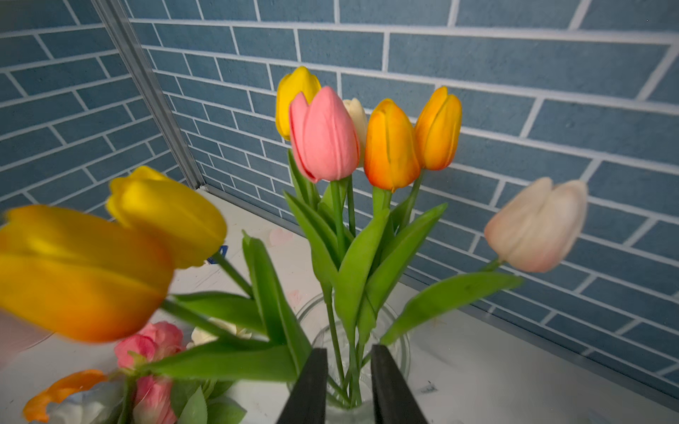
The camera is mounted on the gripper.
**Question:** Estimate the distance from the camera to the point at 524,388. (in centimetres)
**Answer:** about 31.6 cm

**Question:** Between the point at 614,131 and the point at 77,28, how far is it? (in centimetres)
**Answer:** about 78.6 cm

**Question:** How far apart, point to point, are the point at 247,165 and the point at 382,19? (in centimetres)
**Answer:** about 39.8 cm

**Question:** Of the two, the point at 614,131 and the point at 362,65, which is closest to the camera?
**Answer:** the point at 614,131

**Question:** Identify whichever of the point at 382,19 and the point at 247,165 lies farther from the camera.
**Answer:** the point at 247,165

